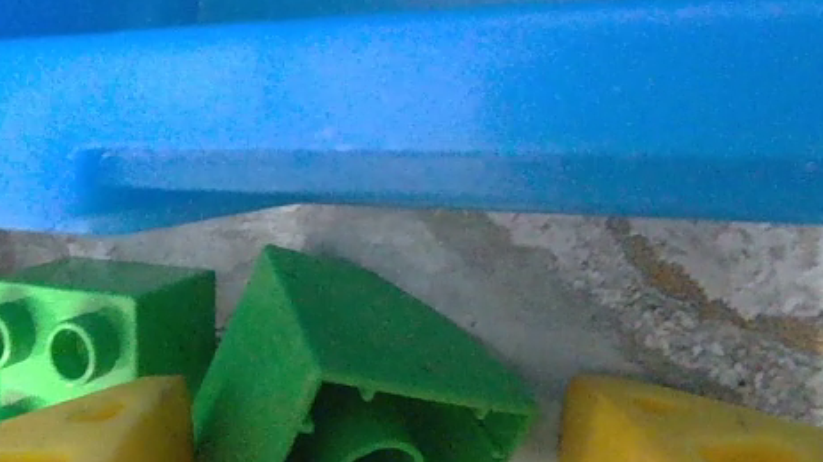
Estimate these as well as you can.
Which lateral direction should the green brick at (64, 329) be displaced in so that it is horizontally centred in the frame, the camera remaining stationary? Answer in JSON. -> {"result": "right"}
Moving the green brick at (64, 329) horizontally to reach the green lego at (358, 425): right or left? Answer in JSON. -> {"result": "right"}
